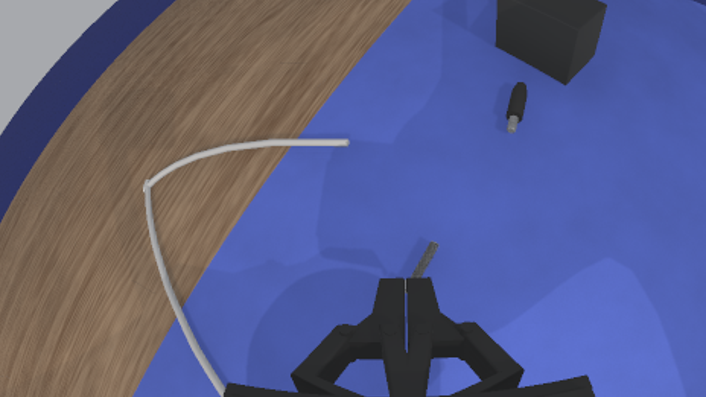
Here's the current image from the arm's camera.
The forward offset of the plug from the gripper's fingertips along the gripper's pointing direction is 94 mm.
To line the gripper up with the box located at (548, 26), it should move 92 mm right and 99 mm up.
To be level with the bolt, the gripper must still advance 25 mm.
